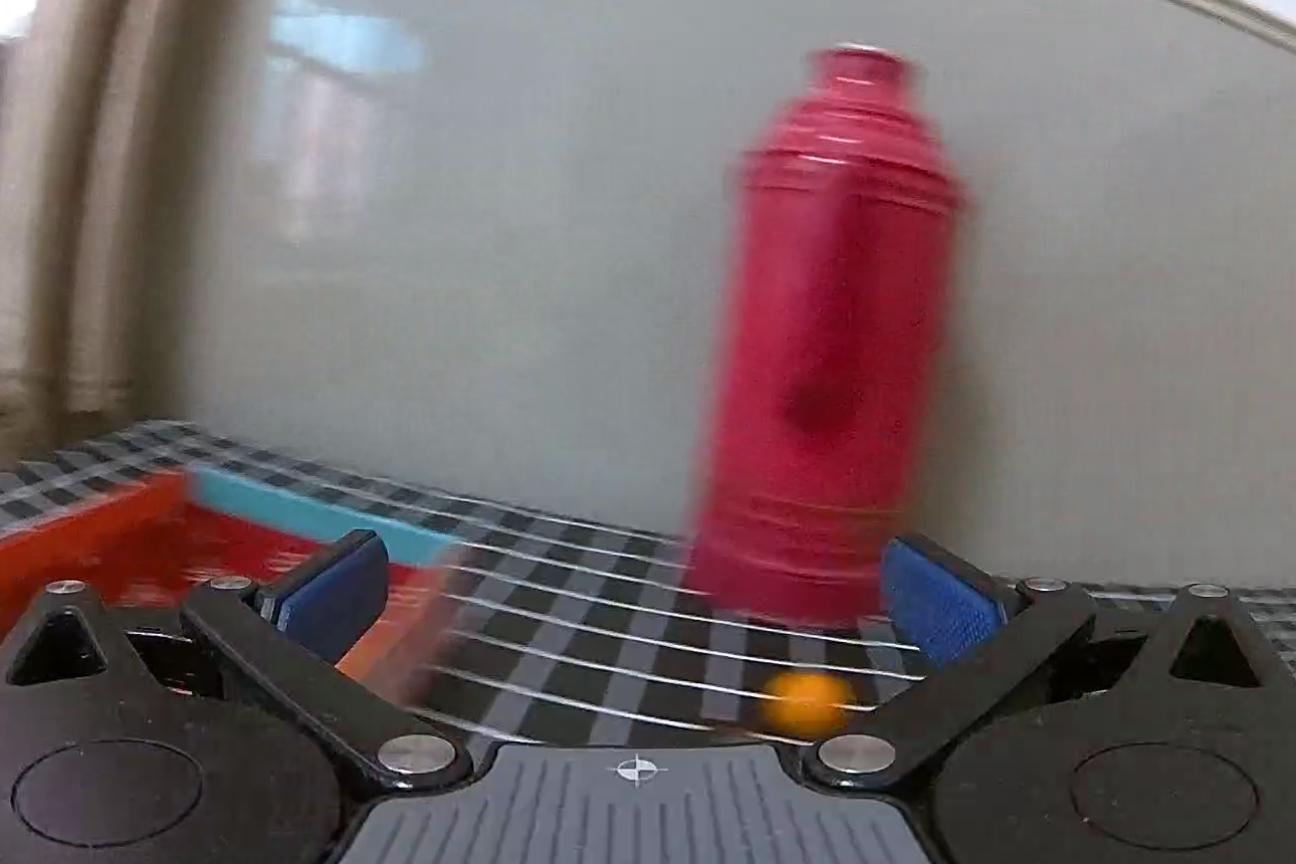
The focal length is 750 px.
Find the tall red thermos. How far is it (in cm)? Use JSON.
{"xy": [830, 347], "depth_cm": 39.6}
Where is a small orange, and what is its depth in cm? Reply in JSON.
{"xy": [805, 703], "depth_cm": 30.5}
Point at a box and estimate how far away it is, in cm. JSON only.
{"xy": [86, 548], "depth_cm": 27.6}
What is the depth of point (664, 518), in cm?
59.2
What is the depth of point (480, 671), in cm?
33.4
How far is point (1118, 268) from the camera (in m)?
0.528
